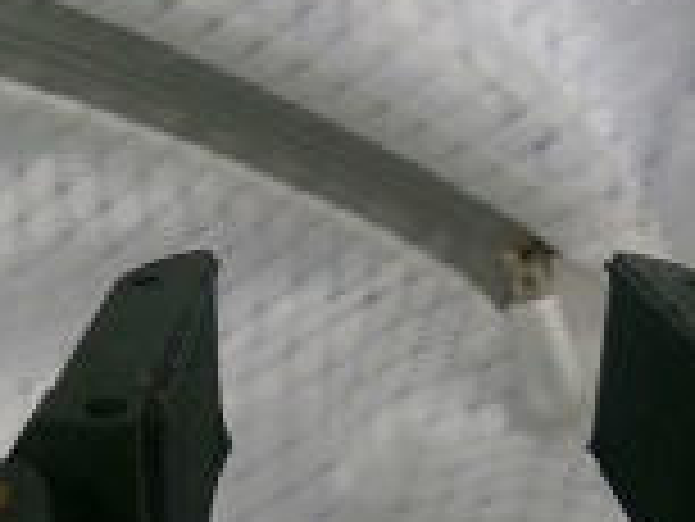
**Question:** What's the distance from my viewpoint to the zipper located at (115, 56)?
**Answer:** 151 millimetres

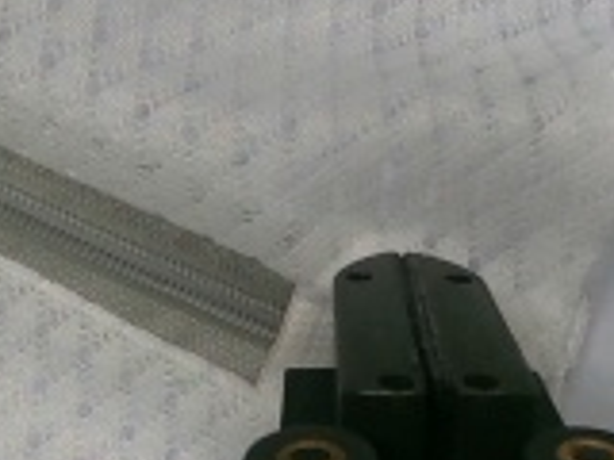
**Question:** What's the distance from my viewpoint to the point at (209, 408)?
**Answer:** 104 millimetres

